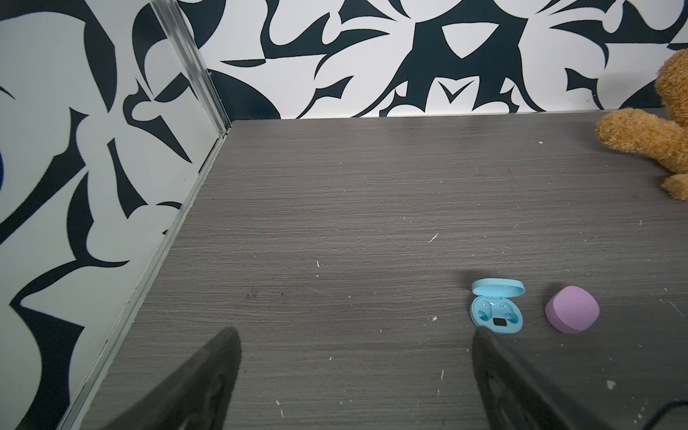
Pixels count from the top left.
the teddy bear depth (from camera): 45.4 cm
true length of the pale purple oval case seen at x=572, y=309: 6.0 cm
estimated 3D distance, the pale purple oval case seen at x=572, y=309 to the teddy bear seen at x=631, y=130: 40.0 cm
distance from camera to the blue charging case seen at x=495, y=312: 29.8 cm
